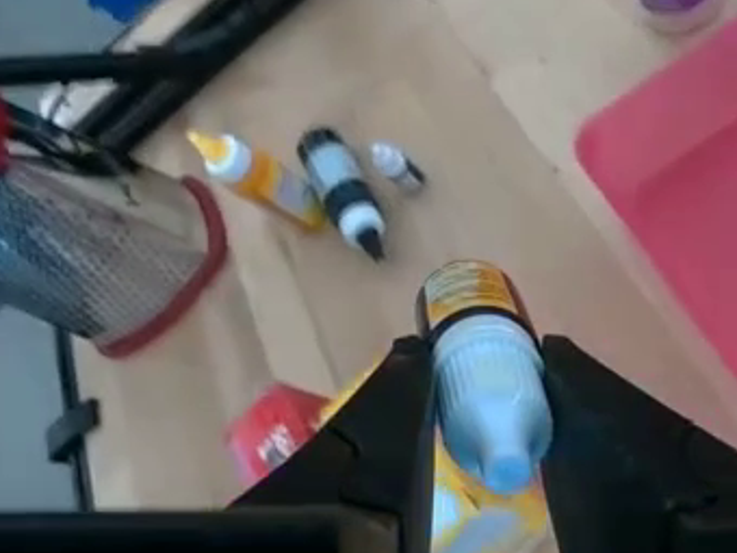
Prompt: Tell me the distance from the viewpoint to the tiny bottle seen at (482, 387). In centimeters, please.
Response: approx. 8.8 cm

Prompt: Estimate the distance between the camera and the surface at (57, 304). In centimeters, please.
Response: approx. 53.5 cm

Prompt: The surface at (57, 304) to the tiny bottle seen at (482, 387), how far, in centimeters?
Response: approx. 50.9 cm

